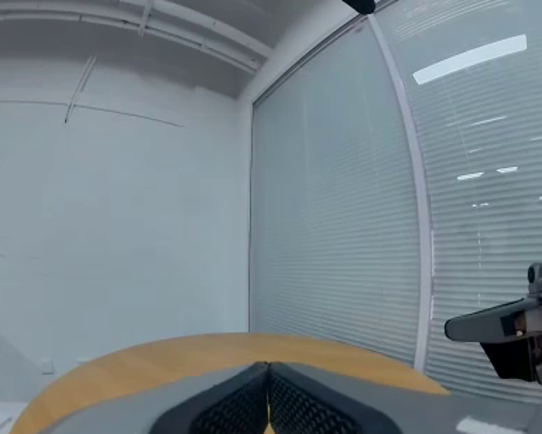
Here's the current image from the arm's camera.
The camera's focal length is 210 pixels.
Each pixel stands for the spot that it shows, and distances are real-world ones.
Please compute the straight-line distance between the spot at [254, 163] and the spot at [250, 359]. -> My estimate is 1.42 meters.
Which of the spot at [196, 298] or the spot at [250, 359] is the shorter distance from the camera? -> The spot at [250, 359] is nearer the lens.
From this vantage point, how far off is the spot at [257, 317]? -> Approximately 1.32 meters.
What's the length of the vector from the spot at [196, 298] to the spot at [201, 197]? -> approx 0.82 meters
what depth is the spot at [254, 163] at -> It's 1.69 meters away.
Check whether the spot at [194, 140] lies at a greater depth than the spot at [407, 224]. -> yep
The spot at [201, 197] is how far from the camera? -> Somewhere near 1.72 meters.
